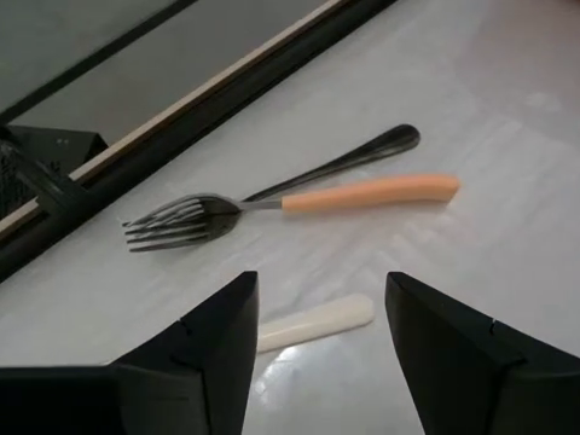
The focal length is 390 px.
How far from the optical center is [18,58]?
5.349ft

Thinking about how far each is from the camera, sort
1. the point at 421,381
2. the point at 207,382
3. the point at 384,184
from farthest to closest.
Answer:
the point at 384,184 > the point at 421,381 > the point at 207,382

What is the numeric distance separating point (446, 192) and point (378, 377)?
0.122 meters

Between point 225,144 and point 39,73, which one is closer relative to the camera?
point 225,144

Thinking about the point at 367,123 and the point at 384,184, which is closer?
the point at 384,184

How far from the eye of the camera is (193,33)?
161.4cm

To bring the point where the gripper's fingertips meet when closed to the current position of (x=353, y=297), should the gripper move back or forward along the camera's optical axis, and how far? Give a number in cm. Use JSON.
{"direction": "forward", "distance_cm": 12.4}

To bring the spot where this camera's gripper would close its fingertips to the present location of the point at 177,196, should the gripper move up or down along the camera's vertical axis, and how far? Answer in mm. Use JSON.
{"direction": "up", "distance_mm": 35}

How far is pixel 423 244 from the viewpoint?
0.248m

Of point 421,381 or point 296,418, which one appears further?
point 296,418

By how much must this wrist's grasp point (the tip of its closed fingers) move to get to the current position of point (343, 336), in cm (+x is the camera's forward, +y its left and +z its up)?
(11.5, -2.2, -4.8)

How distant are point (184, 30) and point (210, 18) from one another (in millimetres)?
123

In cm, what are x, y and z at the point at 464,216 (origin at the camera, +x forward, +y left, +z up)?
(25.5, -11.3, 0.0)

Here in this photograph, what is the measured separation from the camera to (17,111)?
4.850 feet

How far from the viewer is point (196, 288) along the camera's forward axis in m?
0.246

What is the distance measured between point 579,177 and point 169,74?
1507 millimetres

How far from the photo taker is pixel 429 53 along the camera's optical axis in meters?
0.329

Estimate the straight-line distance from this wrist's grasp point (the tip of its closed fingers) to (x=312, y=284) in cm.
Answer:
13.4

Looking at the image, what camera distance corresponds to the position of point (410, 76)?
1.044ft

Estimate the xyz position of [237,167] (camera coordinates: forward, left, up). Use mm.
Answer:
(288, 39, 37)

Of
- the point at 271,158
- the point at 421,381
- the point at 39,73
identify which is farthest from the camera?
the point at 39,73

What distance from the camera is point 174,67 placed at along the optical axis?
152.6cm

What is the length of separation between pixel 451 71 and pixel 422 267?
0.174 meters

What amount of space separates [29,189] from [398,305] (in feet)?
0.879

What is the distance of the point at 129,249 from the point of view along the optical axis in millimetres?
261

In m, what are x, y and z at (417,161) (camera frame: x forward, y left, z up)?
(0.279, -0.090, 0.040)

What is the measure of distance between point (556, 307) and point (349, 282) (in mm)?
118
